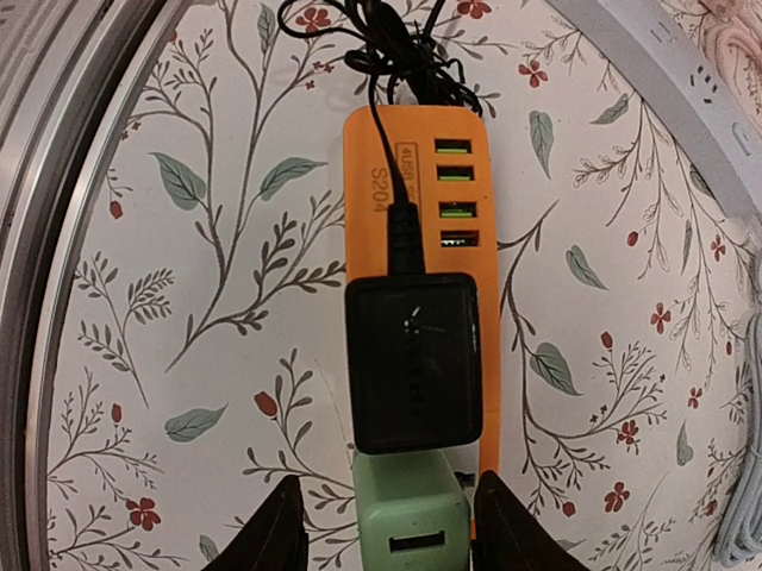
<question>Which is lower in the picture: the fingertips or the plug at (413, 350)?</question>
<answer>the fingertips</answer>
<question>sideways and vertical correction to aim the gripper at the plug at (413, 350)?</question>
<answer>right 0.4 cm, up 4.5 cm</answer>
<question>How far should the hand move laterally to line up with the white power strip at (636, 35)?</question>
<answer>right 12.0 cm</answer>
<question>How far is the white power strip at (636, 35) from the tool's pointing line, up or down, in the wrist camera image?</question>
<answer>up 13.5 cm</answer>
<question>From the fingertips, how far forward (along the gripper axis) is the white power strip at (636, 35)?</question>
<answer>11.5 cm</answer>
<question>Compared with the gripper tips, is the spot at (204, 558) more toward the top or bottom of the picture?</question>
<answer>bottom</answer>
